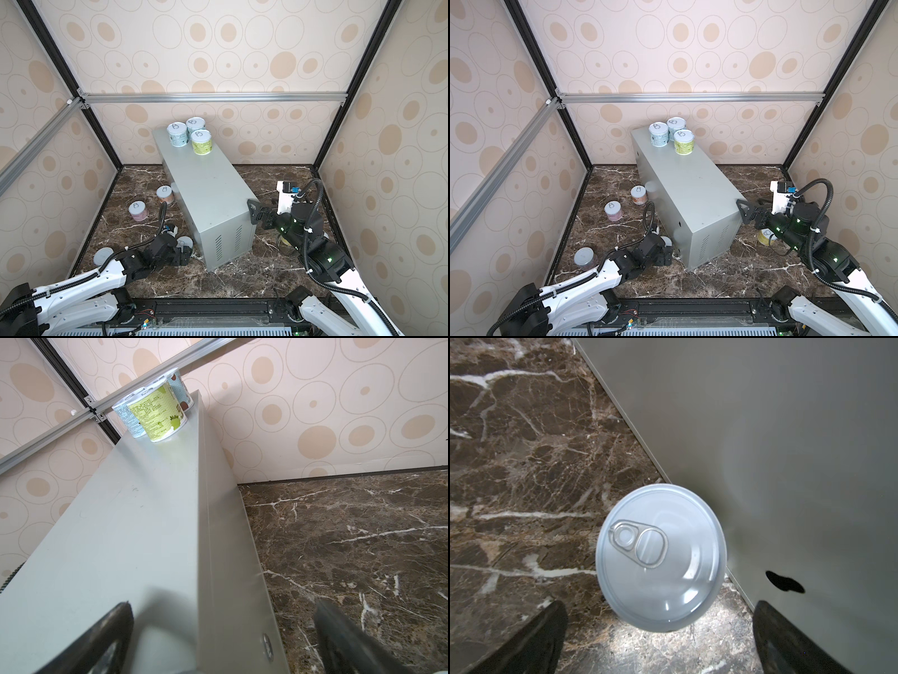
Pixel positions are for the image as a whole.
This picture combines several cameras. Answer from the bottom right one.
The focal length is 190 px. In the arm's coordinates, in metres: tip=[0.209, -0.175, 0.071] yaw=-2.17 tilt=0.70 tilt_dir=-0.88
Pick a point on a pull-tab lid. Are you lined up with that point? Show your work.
Pull-tab lid: at (661, 553)
Going straight down, the gripper lands at: (654, 611)
Offset right in the image: about 0.004 m
Offset up in the image: about 0.028 m
Image right, in the arm's axes = (cos(yaw), sin(yaw)) = (cos(-2.17), sin(-2.17)) = (-0.564, -0.826)
Image up, in the arm's axes = (-sin(yaw), cos(yaw)) = (0.826, -0.564)
Move = offset right * image right + offset up * image up = 0.004 * (-0.564, -0.826) + 0.028 * (0.826, -0.564) = (0.021, -0.019) m
New position = tip + move = (0.209, -0.175) + (0.021, -0.019) = (0.230, -0.194) m
Distance to move = sqrt(0.021^2 + (-0.019)^2) = 0.028 m
Lined up (within 0.02 m)? 0.028 >= 0.02, so no
